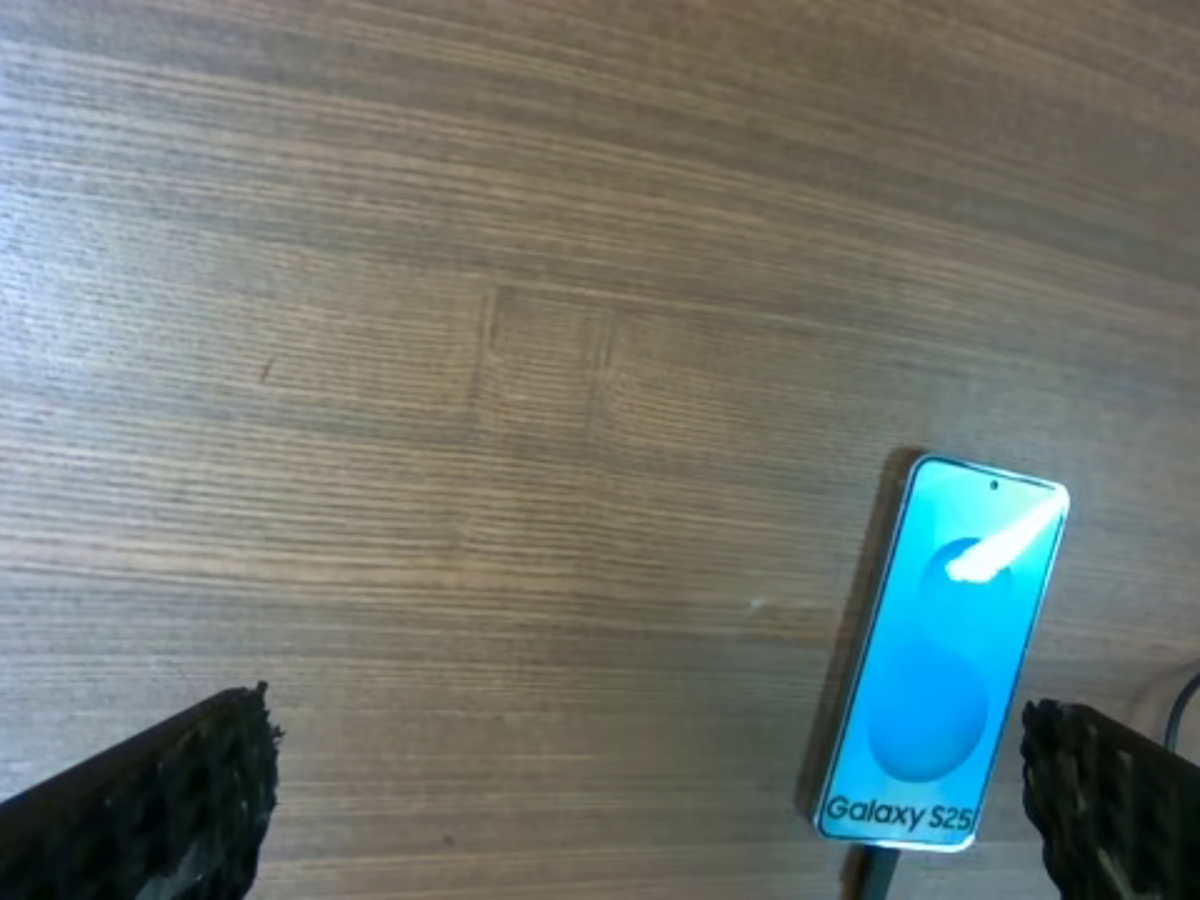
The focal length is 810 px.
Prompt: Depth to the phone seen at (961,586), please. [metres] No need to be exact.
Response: 0.30 m.

